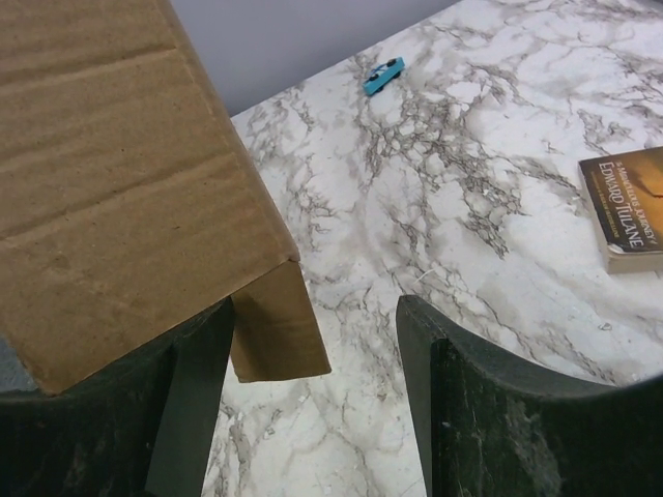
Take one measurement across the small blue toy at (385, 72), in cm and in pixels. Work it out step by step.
True size: about 7.6 cm
Opposite edges: (365, 89), (402, 60)
Size in pixels = sqrt((402 - 365)^2 + (89 - 60)^2) = 47 px
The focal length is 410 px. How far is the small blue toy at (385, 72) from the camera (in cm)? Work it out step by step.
Depth = focal length * true size / size in pixels = 410 * 7.6 / 47 = 66.3 cm
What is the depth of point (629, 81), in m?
0.462
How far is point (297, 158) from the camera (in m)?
0.630
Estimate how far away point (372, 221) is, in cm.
48.8
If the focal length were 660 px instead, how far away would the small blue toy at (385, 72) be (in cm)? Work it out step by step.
Depth = focal length * true size / size in pixels = 660 * 7.6 / 47 = 106.7 cm
